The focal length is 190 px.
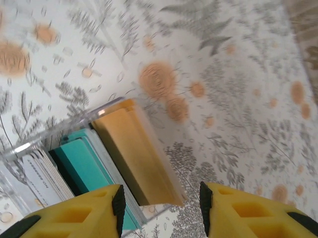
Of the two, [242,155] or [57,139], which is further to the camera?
[242,155]

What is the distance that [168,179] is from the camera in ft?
0.472

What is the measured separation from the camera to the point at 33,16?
0.174 metres

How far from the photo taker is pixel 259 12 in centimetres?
29.6

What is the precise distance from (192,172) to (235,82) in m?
0.140

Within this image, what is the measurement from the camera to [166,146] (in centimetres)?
23.2

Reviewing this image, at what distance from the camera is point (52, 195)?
14.1cm

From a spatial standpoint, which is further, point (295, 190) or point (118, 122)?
point (295, 190)

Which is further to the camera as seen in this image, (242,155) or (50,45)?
(242,155)

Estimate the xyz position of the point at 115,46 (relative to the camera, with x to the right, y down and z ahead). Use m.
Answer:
(-0.048, -0.077, 0.205)

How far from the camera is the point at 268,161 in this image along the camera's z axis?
0.308 m

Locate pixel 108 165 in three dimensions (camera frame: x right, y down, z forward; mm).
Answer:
(-37, 33, 137)

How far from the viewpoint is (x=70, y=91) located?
0.616ft

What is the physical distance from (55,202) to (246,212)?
0.442ft

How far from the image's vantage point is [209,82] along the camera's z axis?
258 mm

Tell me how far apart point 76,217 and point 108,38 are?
7.06 inches

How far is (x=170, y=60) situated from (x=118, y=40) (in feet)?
0.213
